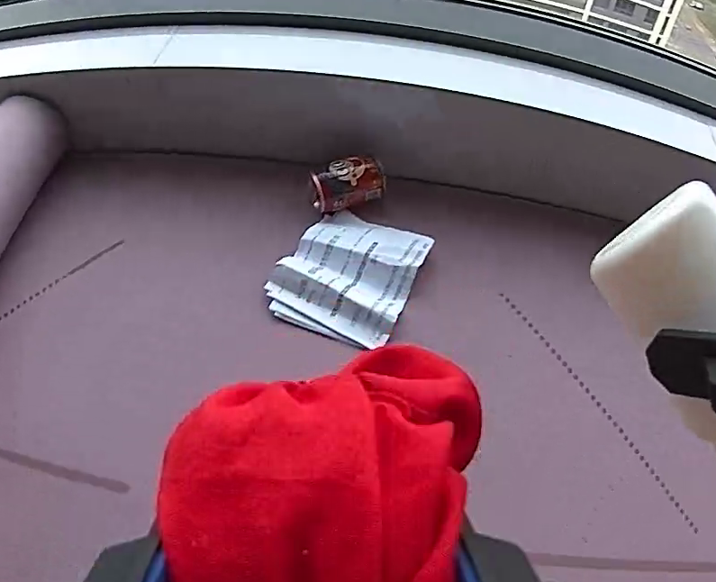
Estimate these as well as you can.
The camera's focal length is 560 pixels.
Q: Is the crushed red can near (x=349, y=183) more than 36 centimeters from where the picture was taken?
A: Yes
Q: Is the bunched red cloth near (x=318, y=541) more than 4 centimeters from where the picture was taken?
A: Yes
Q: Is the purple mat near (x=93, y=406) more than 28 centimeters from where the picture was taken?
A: Yes
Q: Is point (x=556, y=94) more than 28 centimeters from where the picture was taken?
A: Yes
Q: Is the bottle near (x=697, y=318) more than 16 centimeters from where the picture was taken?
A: No
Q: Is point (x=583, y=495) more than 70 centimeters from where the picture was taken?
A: No
